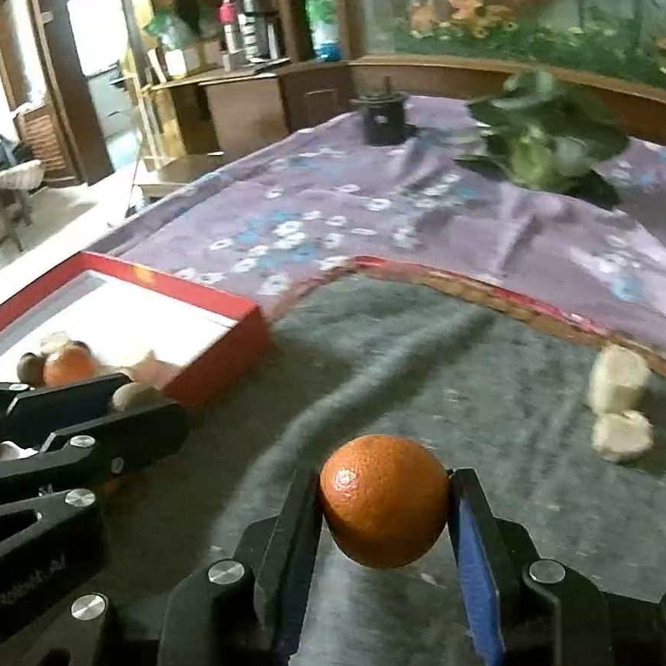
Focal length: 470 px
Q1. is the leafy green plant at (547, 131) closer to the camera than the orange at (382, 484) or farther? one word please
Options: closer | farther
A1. farther

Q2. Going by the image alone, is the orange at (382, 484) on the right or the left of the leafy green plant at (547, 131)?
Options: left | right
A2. left

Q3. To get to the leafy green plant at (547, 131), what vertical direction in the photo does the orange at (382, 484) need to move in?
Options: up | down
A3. up

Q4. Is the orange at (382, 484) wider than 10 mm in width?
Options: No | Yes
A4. Yes

